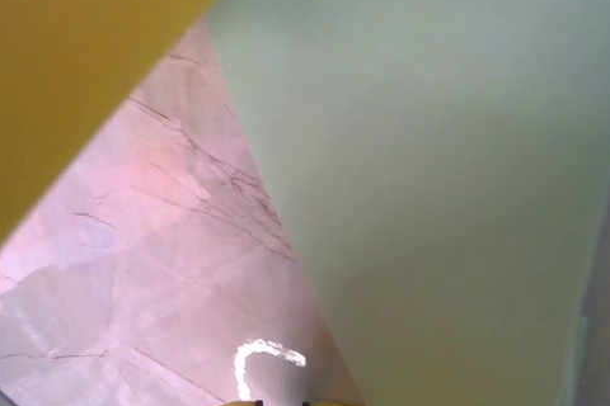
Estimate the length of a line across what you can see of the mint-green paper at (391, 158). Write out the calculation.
Real span ~ 4.8 cm
Edges: (243, 126), (602, 204)
Apparent span = sqrt((602 - 243)**2 + (204 - 126)**2) = 367 px
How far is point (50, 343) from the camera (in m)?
0.183
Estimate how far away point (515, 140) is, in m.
0.052
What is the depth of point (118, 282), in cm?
12.6
